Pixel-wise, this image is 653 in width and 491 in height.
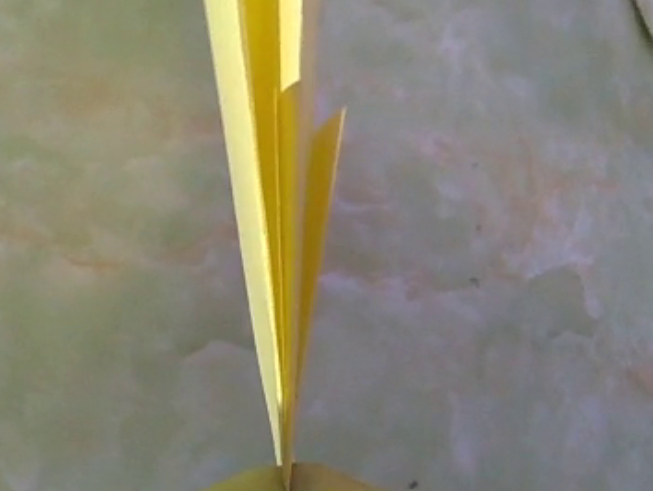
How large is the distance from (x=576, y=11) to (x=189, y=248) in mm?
220

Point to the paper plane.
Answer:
[253, 56]

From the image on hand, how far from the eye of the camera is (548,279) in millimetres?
283

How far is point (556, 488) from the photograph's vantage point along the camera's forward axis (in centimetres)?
27.3

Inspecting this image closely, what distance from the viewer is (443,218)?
248 millimetres

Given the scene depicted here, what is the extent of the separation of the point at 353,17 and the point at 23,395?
0.151 m

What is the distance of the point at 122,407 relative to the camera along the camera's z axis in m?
0.170

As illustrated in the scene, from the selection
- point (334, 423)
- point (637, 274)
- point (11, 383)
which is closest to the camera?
point (11, 383)

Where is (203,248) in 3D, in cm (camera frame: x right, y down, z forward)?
(-3.3, 0.1, 18.8)

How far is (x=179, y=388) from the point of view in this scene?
18.0 centimetres

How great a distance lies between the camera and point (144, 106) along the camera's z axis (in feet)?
0.594

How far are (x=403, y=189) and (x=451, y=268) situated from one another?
0.109 ft

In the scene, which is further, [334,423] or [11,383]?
[334,423]

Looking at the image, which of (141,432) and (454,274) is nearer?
(141,432)

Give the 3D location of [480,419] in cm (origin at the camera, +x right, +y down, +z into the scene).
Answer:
(5.2, 5.9, 25.1)

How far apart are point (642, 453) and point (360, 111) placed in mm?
196

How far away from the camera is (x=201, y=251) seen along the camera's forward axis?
18.8 centimetres

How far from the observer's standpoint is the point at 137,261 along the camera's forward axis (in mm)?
176
